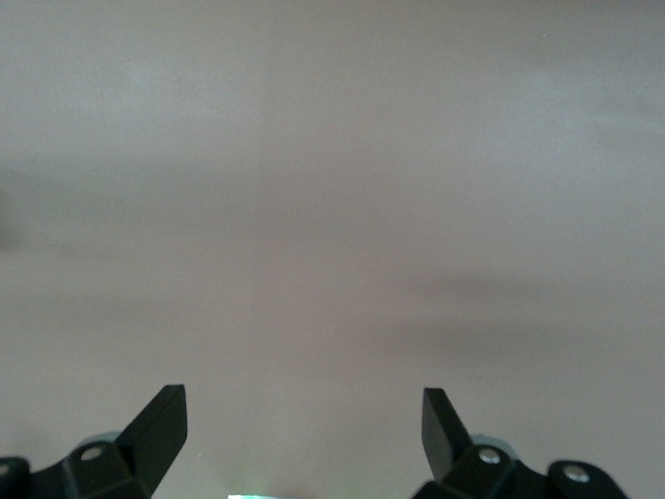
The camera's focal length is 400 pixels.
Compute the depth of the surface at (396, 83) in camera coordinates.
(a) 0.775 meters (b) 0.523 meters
b
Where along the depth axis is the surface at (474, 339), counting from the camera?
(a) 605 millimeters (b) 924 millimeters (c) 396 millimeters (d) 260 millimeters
a
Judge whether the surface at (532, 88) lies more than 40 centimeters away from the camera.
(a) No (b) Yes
b
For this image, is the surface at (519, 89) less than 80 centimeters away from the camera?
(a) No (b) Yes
b
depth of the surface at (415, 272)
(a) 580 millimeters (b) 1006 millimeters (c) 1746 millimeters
a
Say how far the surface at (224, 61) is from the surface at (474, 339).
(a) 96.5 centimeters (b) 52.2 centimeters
b
